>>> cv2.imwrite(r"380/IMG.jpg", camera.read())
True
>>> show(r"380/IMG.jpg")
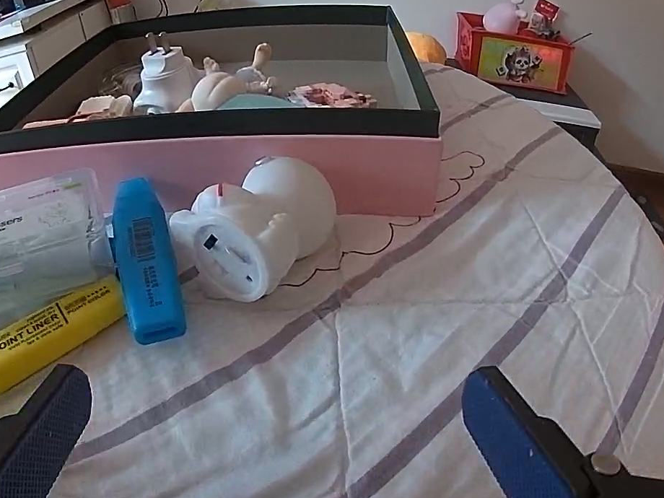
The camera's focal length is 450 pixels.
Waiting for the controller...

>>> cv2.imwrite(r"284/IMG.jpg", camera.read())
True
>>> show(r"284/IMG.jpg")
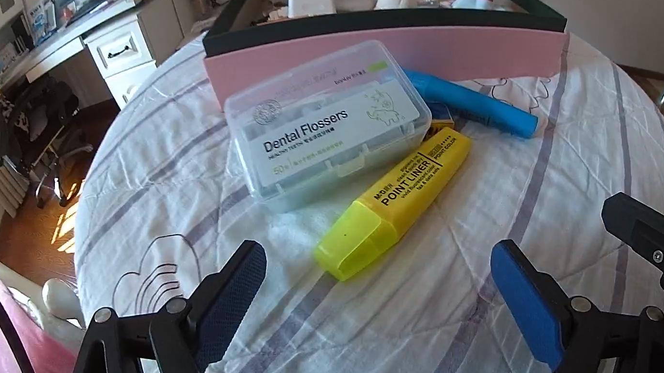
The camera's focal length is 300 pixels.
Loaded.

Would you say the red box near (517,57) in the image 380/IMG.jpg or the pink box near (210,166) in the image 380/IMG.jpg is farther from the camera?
Ranking the red box near (517,57) in the image 380/IMG.jpg and the pink box near (210,166) in the image 380/IMG.jpg by depth, the farther comes out as the red box.

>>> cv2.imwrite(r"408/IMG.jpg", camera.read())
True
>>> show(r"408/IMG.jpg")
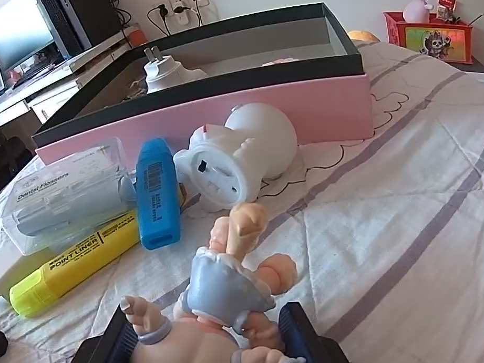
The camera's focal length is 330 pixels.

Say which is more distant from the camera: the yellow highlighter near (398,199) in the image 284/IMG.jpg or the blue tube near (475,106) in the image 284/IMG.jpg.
When the yellow highlighter near (398,199) in the image 284/IMG.jpg and the blue tube near (475,106) in the image 284/IMG.jpg are compared by camera distance, the farther is the blue tube.

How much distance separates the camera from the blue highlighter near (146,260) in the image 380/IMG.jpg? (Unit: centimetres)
By my estimate, the blue highlighter near (146,260) in the image 380/IMG.jpg is 18.0 centimetres from the camera.

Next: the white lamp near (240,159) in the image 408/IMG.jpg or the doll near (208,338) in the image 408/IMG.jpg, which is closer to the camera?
In the comparison between the white lamp near (240,159) in the image 408/IMG.jpg and the doll near (208,338) in the image 408/IMG.jpg, the closer to the camera is the doll.

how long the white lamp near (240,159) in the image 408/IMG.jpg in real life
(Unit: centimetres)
In real life, the white lamp near (240,159) in the image 408/IMG.jpg is about 6.6 centimetres long.

